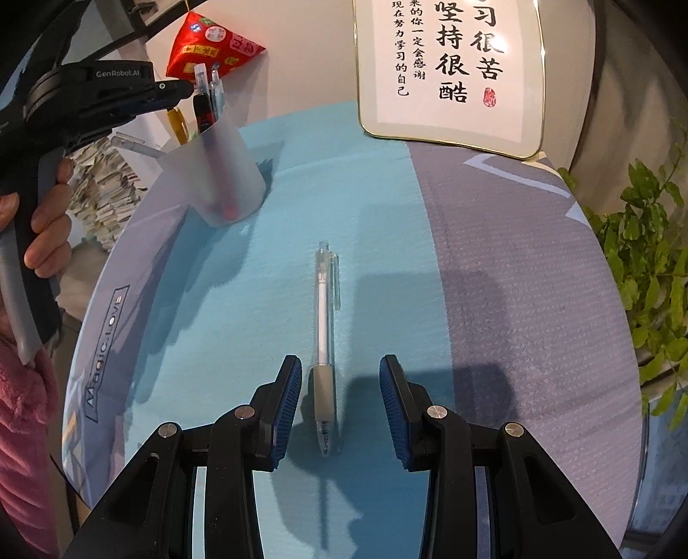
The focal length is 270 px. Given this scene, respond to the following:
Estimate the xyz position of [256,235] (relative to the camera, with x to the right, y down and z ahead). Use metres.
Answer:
(-0.074, -0.050, 0.216)

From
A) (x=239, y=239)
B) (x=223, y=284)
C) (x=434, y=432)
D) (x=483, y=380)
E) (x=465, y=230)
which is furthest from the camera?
(x=239, y=239)

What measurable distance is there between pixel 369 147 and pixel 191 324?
0.777 ft

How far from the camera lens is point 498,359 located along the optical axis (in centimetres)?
12.6

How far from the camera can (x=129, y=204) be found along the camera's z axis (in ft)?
2.765

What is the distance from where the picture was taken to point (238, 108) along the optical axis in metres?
0.506

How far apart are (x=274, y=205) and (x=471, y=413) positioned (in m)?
0.225

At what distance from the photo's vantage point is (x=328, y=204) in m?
0.212

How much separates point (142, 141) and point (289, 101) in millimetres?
436

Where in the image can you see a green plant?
[653, 257]

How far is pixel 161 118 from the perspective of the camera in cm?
45.1

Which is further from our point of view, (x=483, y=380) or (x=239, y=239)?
(x=239, y=239)

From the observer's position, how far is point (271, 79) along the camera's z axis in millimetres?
440

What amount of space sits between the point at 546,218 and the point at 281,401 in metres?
0.222

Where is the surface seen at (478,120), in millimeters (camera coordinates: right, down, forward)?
(131, -167, 190)

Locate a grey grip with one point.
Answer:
[324, 394]

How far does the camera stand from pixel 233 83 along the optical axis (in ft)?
1.443

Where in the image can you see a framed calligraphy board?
(452, 69)

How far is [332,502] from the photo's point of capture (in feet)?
0.355

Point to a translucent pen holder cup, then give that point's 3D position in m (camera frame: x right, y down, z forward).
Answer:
(224,171), at (-0.097, -0.100, 0.186)

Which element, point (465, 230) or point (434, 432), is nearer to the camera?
point (434, 432)
